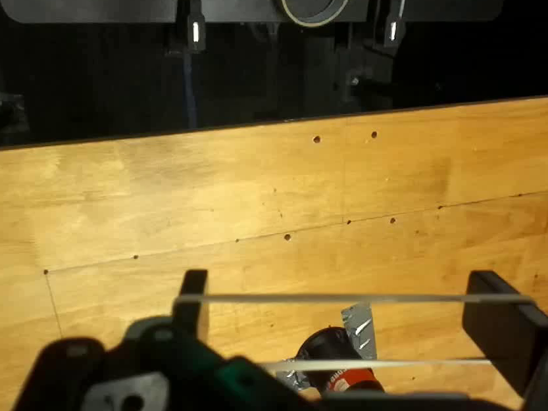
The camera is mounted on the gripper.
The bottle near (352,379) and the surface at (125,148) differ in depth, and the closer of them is the surface at (125,148).
